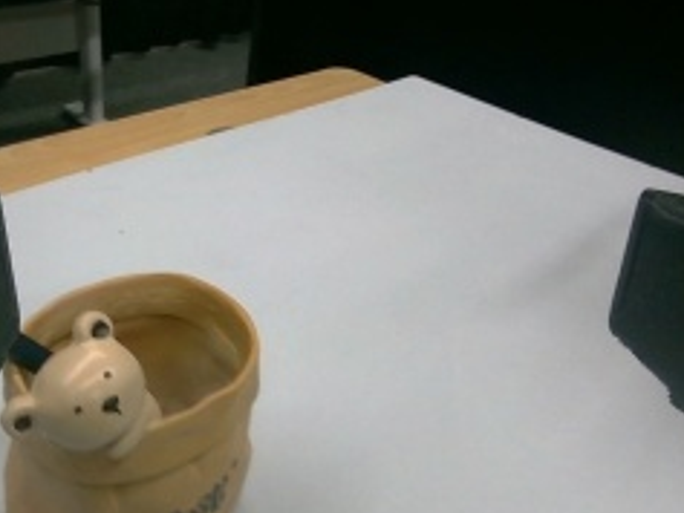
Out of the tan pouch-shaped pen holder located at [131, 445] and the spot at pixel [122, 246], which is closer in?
The tan pouch-shaped pen holder located at [131, 445].
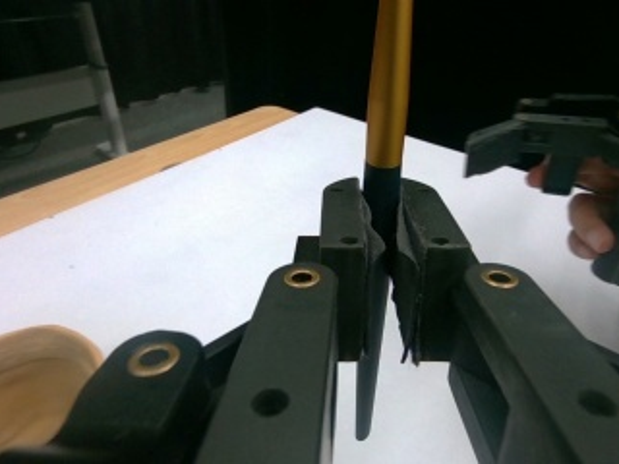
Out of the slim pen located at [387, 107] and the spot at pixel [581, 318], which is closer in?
The slim pen located at [387, 107].
